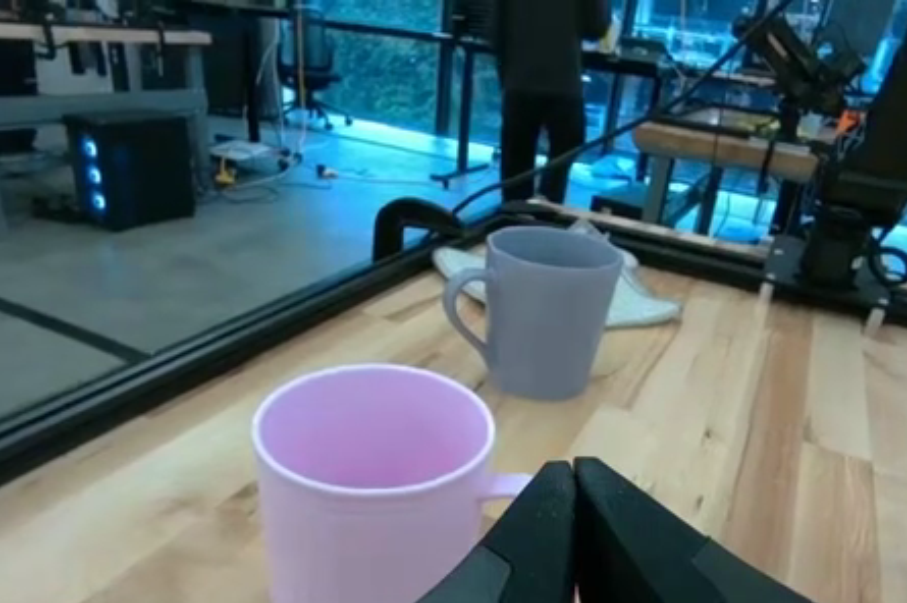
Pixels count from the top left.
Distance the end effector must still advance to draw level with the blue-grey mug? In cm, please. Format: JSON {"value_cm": 30.0}
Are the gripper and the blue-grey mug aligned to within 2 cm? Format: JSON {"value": false}
